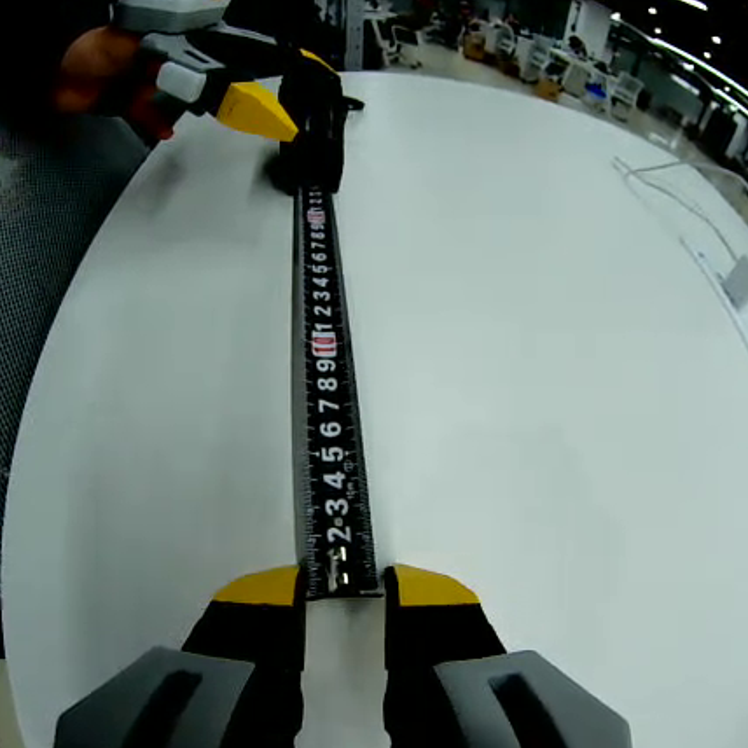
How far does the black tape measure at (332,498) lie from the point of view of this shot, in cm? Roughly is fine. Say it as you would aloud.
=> Thirteen centimetres
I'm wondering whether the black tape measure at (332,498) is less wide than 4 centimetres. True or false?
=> True
